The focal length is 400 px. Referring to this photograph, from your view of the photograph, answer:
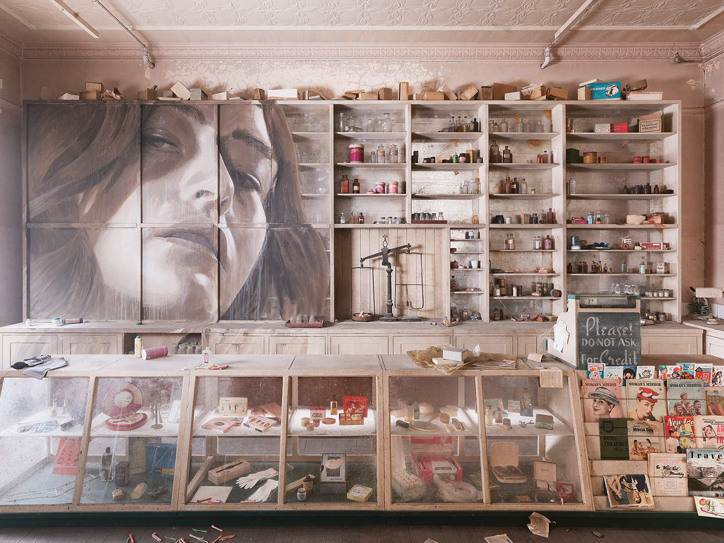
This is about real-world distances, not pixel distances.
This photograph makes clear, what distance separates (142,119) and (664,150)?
5.92 m

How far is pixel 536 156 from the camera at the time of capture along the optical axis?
15.3ft

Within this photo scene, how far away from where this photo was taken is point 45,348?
4232 millimetres

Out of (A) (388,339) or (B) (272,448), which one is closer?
(B) (272,448)

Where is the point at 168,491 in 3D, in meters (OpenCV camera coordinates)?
(-1.12, 1.28, 2.39)

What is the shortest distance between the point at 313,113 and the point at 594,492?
434cm

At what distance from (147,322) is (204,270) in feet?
2.80

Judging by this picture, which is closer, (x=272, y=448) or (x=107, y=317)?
(x=272, y=448)

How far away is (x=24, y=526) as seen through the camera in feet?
7.93

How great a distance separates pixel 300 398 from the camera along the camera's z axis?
2.50 metres

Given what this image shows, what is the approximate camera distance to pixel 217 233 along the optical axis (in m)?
4.53

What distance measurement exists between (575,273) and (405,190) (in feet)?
7.02

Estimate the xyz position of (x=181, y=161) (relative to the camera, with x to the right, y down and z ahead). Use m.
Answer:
(-1.98, -1.22, 4.54)

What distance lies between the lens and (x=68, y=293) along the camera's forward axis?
182 inches

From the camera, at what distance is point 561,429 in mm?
2322

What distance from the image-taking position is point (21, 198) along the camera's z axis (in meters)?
4.73

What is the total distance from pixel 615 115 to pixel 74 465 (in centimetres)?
597

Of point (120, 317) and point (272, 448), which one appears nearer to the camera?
point (272, 448)

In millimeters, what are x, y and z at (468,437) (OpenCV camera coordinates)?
(632, 976, 2355)

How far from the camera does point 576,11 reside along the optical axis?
388 centimetres

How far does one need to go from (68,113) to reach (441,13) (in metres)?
4.15
